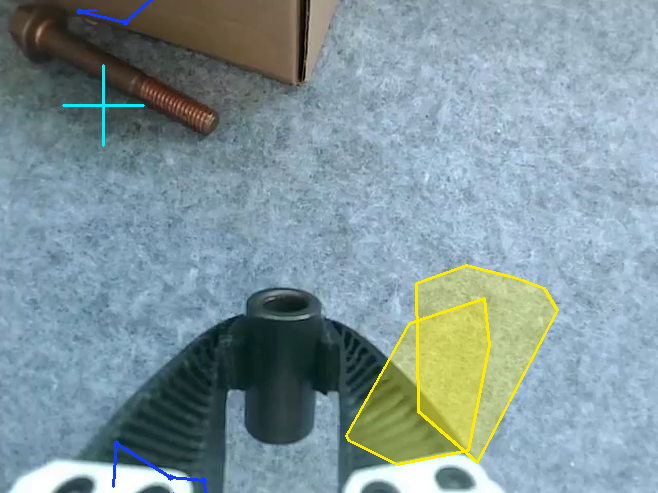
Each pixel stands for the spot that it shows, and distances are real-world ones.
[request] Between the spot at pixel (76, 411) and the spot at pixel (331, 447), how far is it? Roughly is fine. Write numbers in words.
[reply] Three inches.
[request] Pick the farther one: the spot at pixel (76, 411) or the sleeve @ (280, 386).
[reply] The spot at pixel (76, 411).
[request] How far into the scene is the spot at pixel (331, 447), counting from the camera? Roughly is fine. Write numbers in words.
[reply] Six inches.
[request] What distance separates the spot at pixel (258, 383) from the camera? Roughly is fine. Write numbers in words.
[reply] Four inches.
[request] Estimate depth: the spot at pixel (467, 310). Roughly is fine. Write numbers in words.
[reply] Six inches.
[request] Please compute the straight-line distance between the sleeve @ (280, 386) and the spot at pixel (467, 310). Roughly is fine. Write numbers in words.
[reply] Three inches.
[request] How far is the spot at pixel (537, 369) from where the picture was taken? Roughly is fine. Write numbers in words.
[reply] Six inches.
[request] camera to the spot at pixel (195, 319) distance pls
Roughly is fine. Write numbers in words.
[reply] Six inches.
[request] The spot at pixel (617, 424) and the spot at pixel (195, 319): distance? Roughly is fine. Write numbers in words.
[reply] Five inches.
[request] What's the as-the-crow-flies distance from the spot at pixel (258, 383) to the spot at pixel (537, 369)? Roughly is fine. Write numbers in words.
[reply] Four inches.
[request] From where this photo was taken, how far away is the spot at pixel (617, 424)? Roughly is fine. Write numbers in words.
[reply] Six inches.
